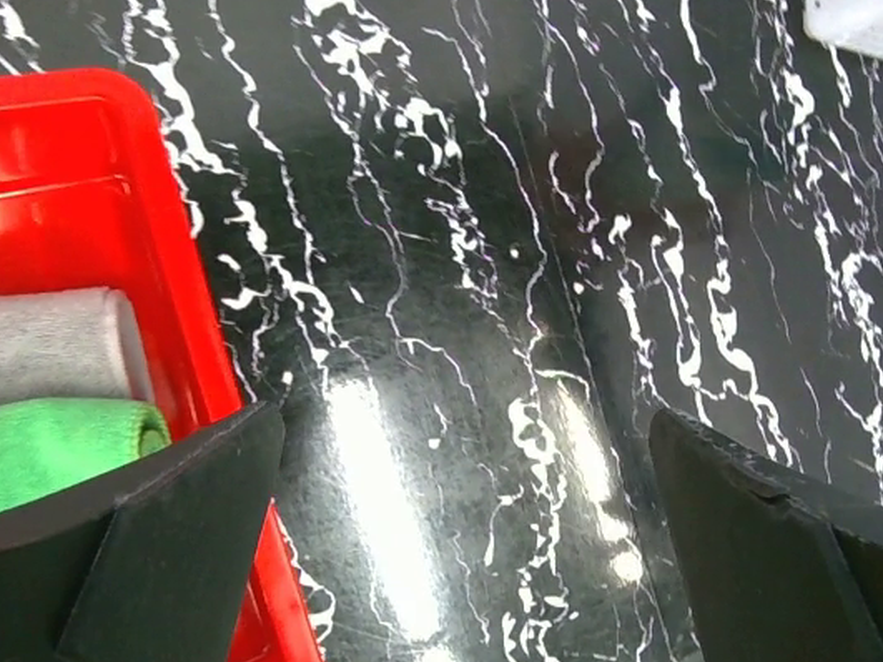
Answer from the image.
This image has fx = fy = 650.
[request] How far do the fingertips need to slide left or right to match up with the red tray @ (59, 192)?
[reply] Relative to the jaws, the side-to-side position of the red tray is 200mm to the left.
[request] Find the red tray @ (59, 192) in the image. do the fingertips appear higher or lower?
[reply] In the image, the fingertips appear lower than the red tray @ (59, 192).
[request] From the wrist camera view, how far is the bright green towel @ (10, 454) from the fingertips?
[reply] The separation between the fingertips and the bright green towel measures 216mm.
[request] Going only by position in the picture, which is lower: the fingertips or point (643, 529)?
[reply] Point (643, 529) is lower in the picture.
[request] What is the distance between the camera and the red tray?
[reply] In camera coordinates, the red tray has a depth of 311mm.
